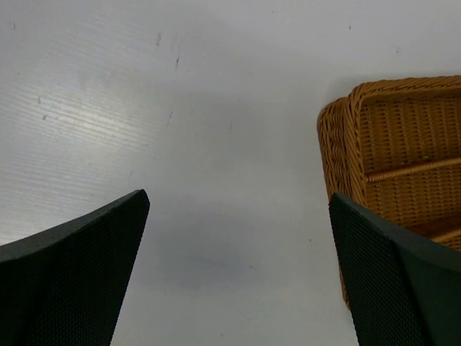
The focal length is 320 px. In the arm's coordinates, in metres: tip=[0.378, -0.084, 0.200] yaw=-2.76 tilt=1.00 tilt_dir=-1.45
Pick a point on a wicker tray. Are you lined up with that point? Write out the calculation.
Wicker tray: at (417, 148)
Where the gripper would land if lowered vertically: (177, 187)
Error right in the picture: about 0.316 m
Error up in the picture: about 0.053 m
Picture right, in the arm's axes = (cos(yaw), sin(yaw)) = (cos(-2.76), sin(-2.76)) = (-0.928, -0.372)
Picture up, in the arm's axes = (-sin(yaw), cos(yaw)) = (0.372, -0.928)
Move = error right * picture right + error up * picture up = 0.316 * (-0.928, -0.372) + 0.053 * (0.372, -0.928) = (-0.274, -0.167) m
Target = tip + move = (0.378, -0.084) + (-0.274, -0.167) = (0.104, -0.251) m
Length of the move = sqrt((-0.274)^2 + (-0.167)^2) = 0.321 m
Lined up (within 0.02 m)? 0.321 >= 0.02, so no
